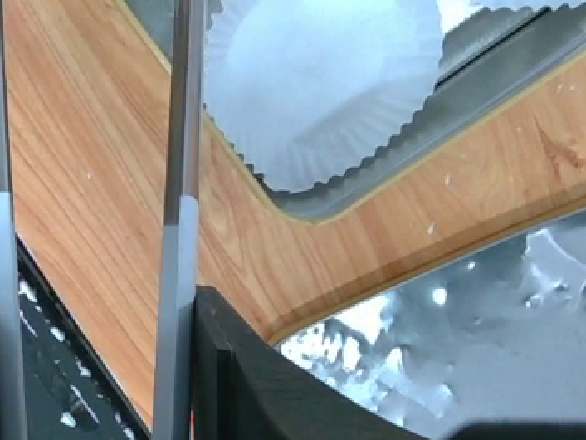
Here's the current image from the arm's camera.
Does point (x=244, y=12) appear deeper in the image than point (x=62, y=308)? Answer yes or no. No
Need depth of point (x=128, y=150) from the camera. Answer in a sentence. It's about 273 mm away.
How much farther than point (x=404, y=62) is point (x=457, y=311) from the camera? Answer in a sentence. Point (x=457, y=311) is farther by 52 mm.
